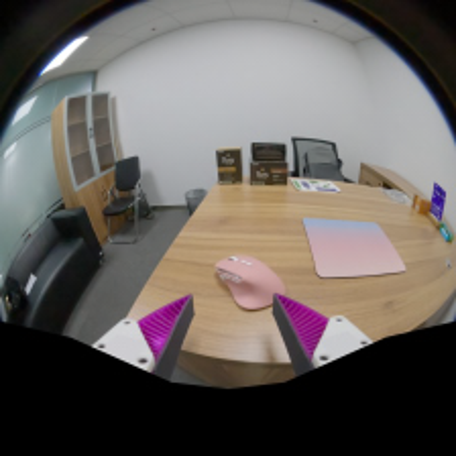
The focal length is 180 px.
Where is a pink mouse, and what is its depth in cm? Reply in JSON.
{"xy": [251, 281], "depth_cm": 24.3}
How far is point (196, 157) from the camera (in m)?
1.847
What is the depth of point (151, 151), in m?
1.867
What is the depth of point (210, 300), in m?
0.263
